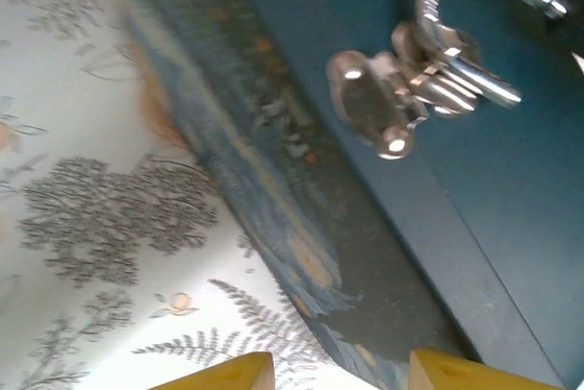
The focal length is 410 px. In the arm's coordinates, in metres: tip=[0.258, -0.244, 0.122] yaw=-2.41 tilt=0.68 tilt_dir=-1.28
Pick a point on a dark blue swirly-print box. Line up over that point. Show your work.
Dark blue swirly-print box: at (505, 247)
Spot straight below the gripper: (269, 325)
Offset right in the image ≈ 0.028 m
Offset up in the image ≈ 0.027 m
Image right, in the arm's axes = (cos(yaw), sin(yaw)) = (cos(-2.41), sin(-2.41)) = (-0.744, -0.668)
Image up, in the arm's axes = (-sin(yaw), cos(yaw)) = (0.668, -0.744)
Move = offset right × image right + offset up × image up = 0.028 × (-0.744, -0.668) + 0.027 × (0.668, -0.744) = (-0.003, -0.039) m
Goal = tip + move = (0.258, -0.244) + (-0.003, -0.039) = (0.255, -0.283) m
Distance to move = √((-0.003)² + (-0.039)²) = 0.039 m
Lined up to begin with (within 0.02 m)? 0.039 ≥ 0.02, so no
